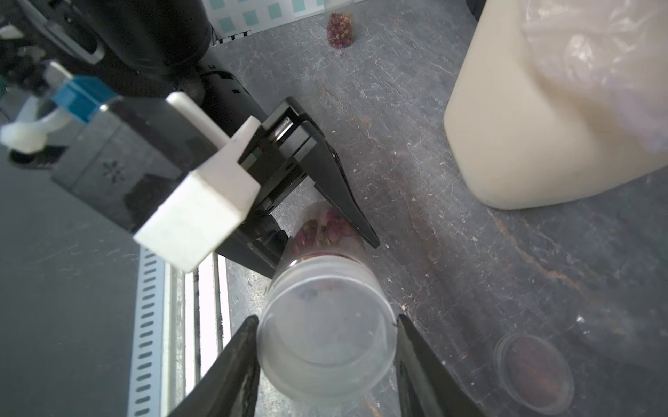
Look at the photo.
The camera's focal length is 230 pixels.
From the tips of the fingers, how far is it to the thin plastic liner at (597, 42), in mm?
roughly 190 mm
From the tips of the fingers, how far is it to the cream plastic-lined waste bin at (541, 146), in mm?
roughly 237 mm
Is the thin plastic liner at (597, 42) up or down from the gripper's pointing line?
up
